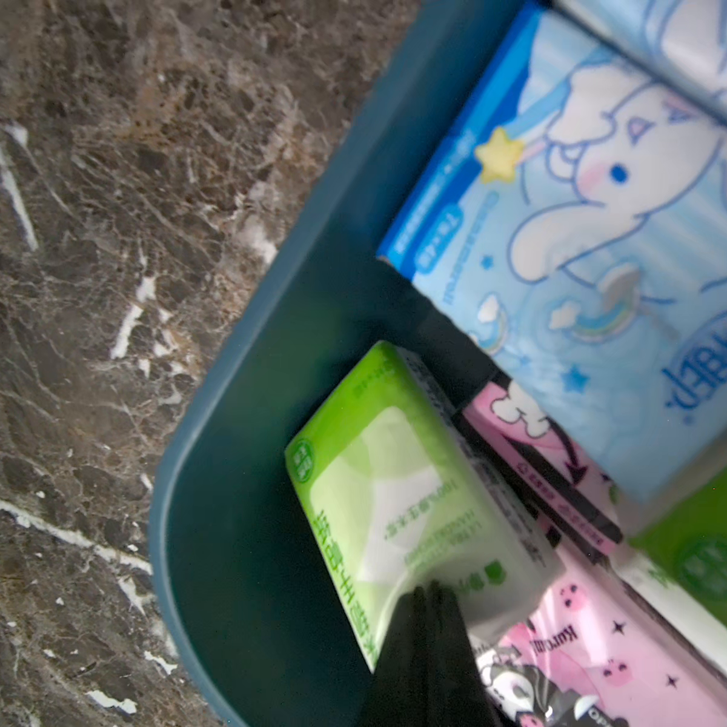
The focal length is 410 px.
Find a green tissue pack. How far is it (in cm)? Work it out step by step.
Position in the image: (415, 513)
Opposite edges: (320, 407), (484, 640)
Span in the image = √((484 - 320)² + (640 - 407)²) = 285 px
Actual span ≈ 6.7 cm
Distance = focal length × actual span / span in the image = 410 × 6.7 / 285 = 9.6 cm
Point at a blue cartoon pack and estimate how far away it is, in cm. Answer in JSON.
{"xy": [641, 266], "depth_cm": 7.4}
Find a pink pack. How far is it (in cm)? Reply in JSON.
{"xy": [589, 664], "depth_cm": 10.3}
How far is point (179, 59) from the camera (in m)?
0.142
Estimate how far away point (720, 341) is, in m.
0.071
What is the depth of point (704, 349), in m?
0.072
